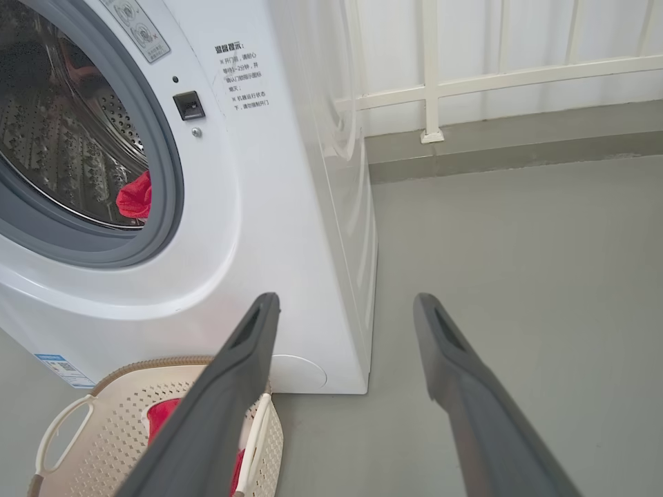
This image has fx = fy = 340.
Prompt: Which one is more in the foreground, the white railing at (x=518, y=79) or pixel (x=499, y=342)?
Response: Pixel (x=499, y=342).

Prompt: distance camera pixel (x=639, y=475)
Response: 38.3 cm.

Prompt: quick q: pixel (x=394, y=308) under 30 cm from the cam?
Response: No.

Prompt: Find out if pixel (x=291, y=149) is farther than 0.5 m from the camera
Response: No.

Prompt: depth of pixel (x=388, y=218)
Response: 91.9 cm.

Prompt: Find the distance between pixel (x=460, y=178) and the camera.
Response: 100.0 cm.

